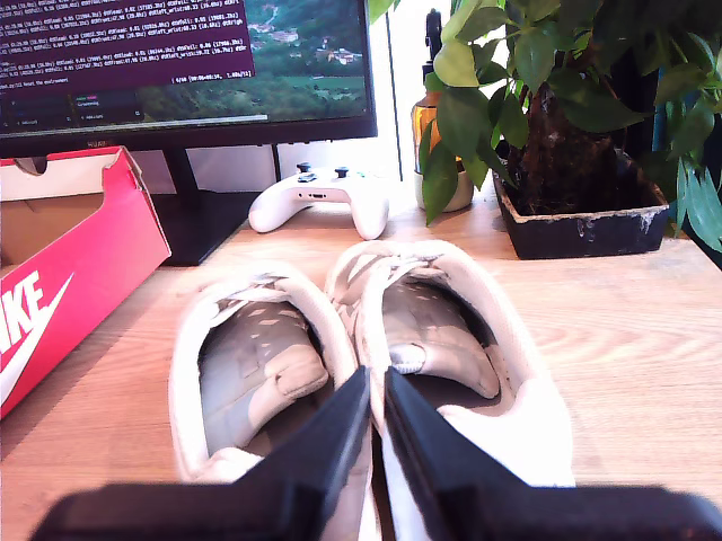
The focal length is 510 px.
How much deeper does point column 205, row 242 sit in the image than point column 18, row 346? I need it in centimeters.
20.1
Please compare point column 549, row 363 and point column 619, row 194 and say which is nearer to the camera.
point column 549, row 363
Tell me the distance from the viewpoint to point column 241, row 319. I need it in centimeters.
29.1
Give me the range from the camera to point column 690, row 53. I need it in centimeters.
36.4
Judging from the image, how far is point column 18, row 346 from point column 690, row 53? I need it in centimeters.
50.1
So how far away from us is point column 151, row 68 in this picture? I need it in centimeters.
45.6
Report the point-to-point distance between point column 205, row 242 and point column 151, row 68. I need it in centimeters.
17.3
